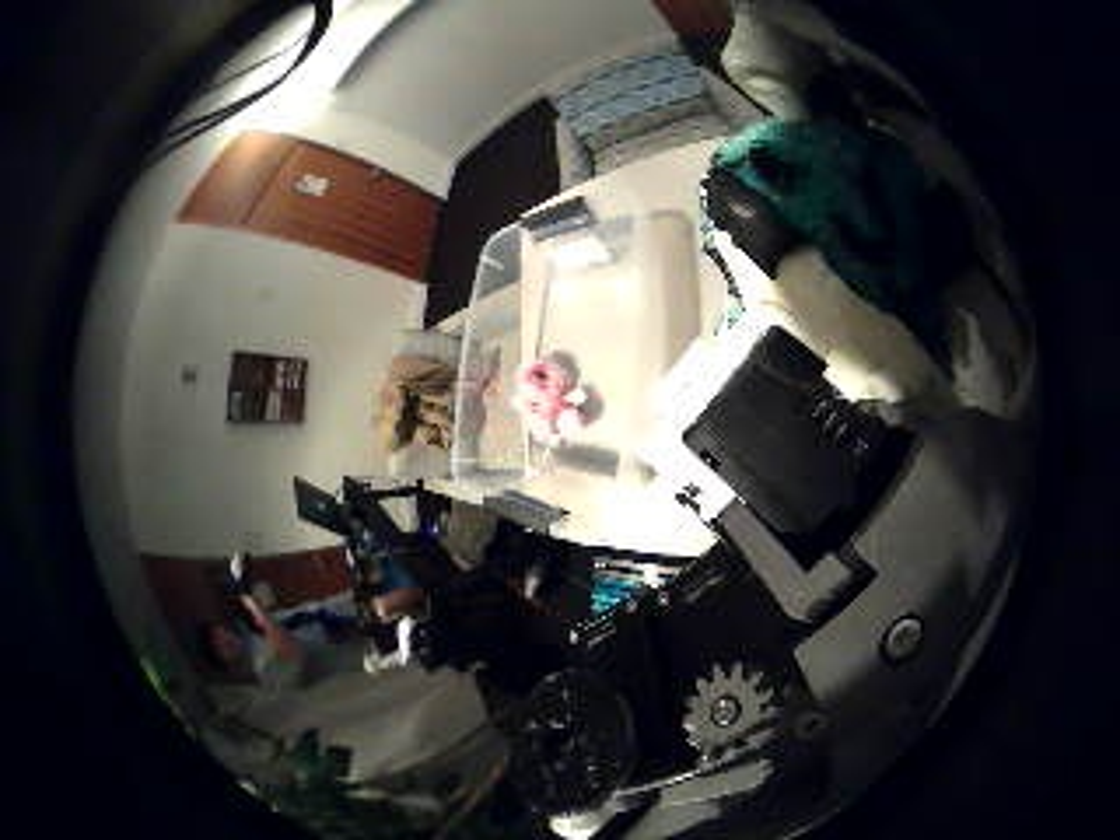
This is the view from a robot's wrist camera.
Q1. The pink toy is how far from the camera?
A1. 45.1 centimetres.

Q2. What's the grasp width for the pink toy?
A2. 10.7 centimetres.

